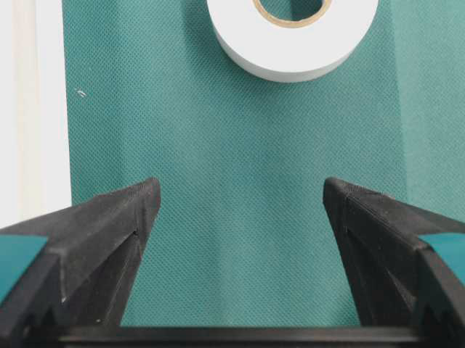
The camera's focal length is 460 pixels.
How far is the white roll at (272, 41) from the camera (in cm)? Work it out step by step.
Real size: about 6.1 cm
Endpoints: (219, 41), (360, 41)
Size in pixels = 360 - 219 = 141 px
Depth = focal length * real size / size in pixels = 460 * 6.1 / 141 = 19.9 cm
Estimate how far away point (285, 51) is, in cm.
19.9
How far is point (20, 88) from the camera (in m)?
0.22
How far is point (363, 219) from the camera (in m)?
0.12
